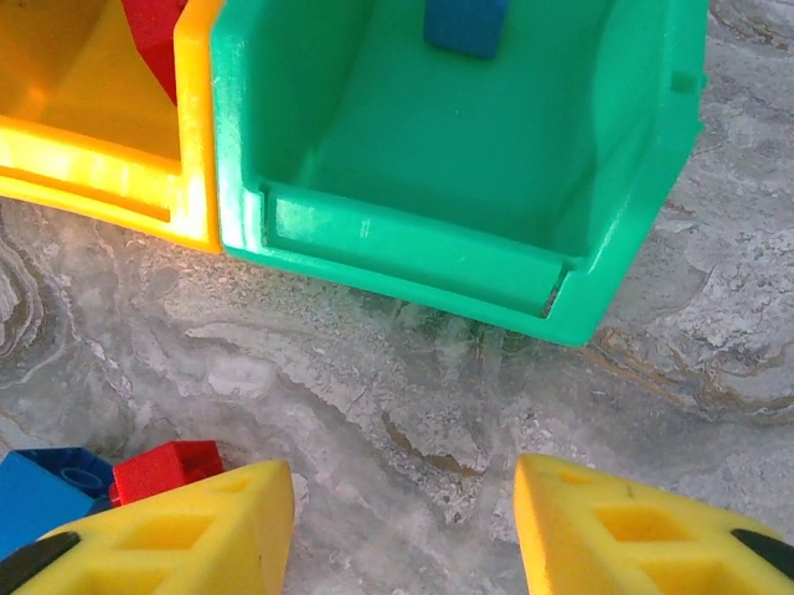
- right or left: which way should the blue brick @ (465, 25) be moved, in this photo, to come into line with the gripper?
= left
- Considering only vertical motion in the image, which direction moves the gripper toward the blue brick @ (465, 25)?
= up
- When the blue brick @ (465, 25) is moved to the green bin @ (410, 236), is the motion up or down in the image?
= down
